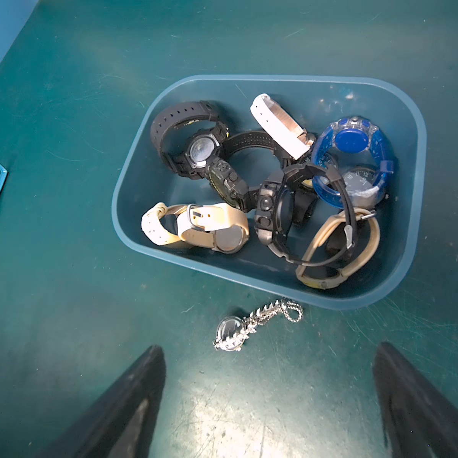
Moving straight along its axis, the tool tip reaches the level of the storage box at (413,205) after 9 cm.
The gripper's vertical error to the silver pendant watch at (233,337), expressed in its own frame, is 9 cm down.
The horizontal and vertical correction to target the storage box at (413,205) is 10 cm right and 2 cm up.
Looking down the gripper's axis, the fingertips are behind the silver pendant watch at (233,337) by 9 cm.
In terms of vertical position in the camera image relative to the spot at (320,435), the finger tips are further up.
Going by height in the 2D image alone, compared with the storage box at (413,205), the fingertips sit lower.
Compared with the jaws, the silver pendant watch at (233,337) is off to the left.
